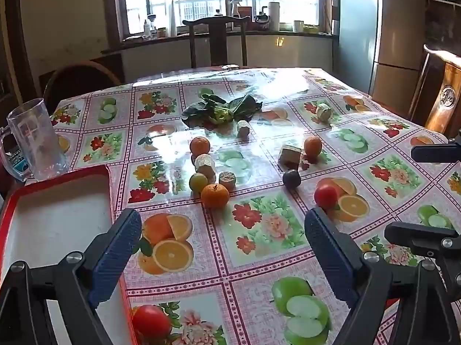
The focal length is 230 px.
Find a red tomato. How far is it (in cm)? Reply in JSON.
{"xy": [325, 196], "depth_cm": 26.5}
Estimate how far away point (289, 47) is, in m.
1.643
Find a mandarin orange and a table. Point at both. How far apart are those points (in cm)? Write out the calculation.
Mandarin orange: at (215, 196), depth ≈ 27.8 cm
Table: at (270, 330), depth ≈ 15.4 cm
Gap in the image plane ≈ 11.8 cm
Depth gap = 27.8 − 15.4 = 12.4 cm
Total distance = √(gap in the image plane² + depth gap²) = √(11.8² + 12.4²) = 17.1 cm
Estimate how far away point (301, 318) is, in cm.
15.9
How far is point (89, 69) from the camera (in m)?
1.460
